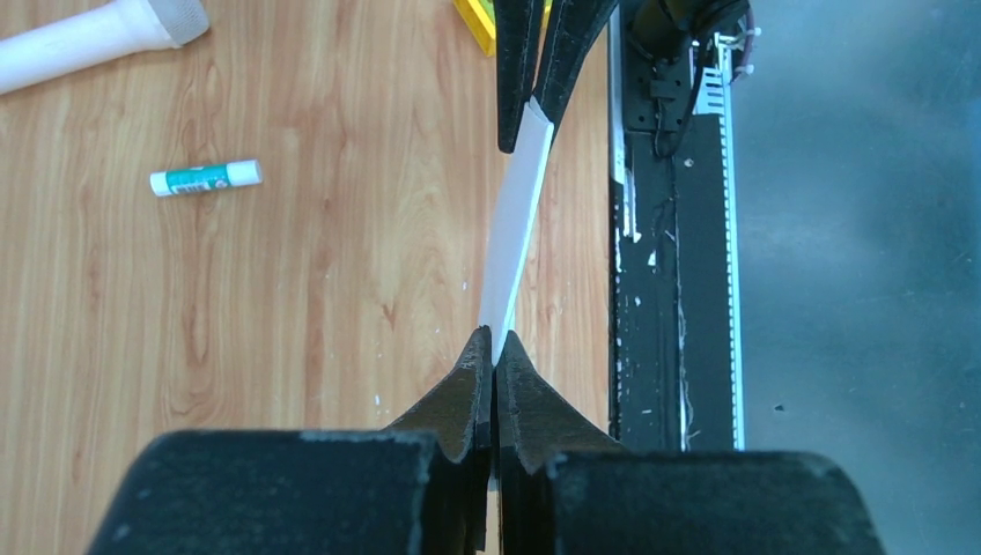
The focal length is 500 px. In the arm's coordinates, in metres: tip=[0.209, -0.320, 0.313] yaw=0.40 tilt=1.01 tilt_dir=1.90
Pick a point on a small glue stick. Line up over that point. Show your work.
Small glue stick: pixel (236, 174)
Spot straight below the gripper: (452, 338)
Error right in the image ≈ -0.183 m
Error up in the image ≈ 0.133 m
Image right, in the arm's axes = (cos(yaw), sin(yaw)) = (cos(0.40), sin(0.40)) = (0.921, 0.389)
Image up, in the arm's axes = (-sin(yaw), cos(yaw)) = (-0.389, 0.921)
Move = error right × image right + error up × image up = -0.183 × (0.921, 0.389) + 0.133 × (-0.389, 0.921) = (-0.220, 0.051) m
New position = tip + move = (0.209, -0.320) + (-0.220, 0.051) = (-0.011, -0.269) m
Distance to move = √((-0.220)² + 0.051²) = 0.226 m
Already lined up (within 0.02 m)? 0.226 ≥ 0.02, so no
